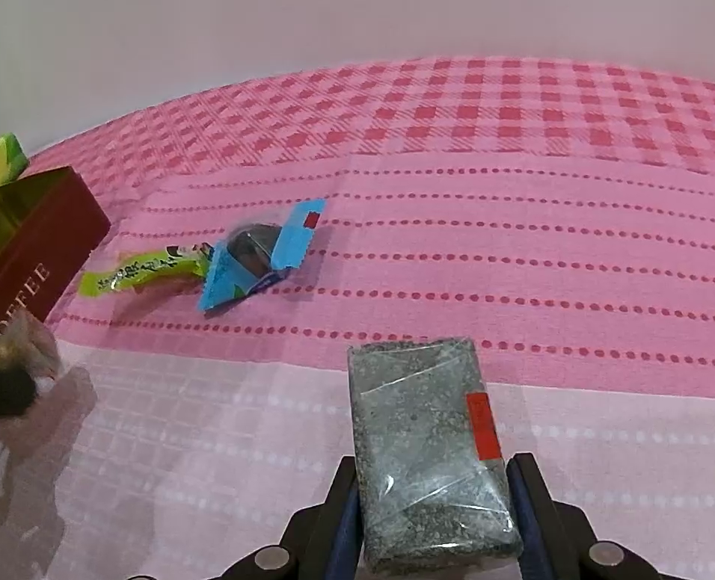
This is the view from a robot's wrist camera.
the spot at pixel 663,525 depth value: 3.6 inches
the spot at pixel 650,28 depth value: 9.6 inches
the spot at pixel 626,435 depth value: 4.4 inches
